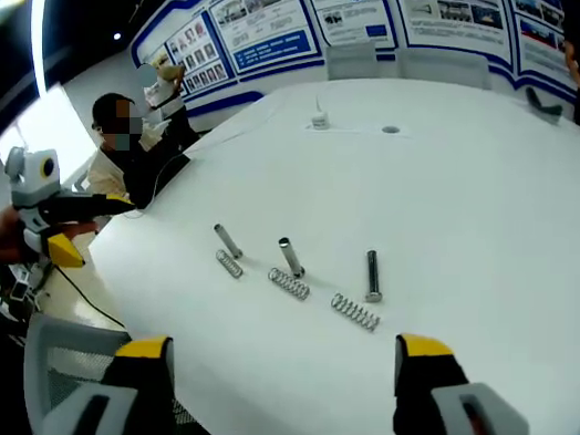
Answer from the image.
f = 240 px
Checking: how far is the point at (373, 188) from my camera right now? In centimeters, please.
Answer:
Roughly 33.7 centimeters.
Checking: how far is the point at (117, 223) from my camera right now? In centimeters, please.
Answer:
Roughly 55.6 centimeters.
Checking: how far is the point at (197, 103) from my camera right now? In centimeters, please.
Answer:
Roughly 320.0 centimeters.
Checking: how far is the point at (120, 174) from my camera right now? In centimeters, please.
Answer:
Roughly 77.2 centimeters.
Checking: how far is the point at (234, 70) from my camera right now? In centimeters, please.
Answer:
Roughly 246.2 centimeters.
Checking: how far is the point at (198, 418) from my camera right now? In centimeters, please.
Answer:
Roughly 15.7 centimeters.
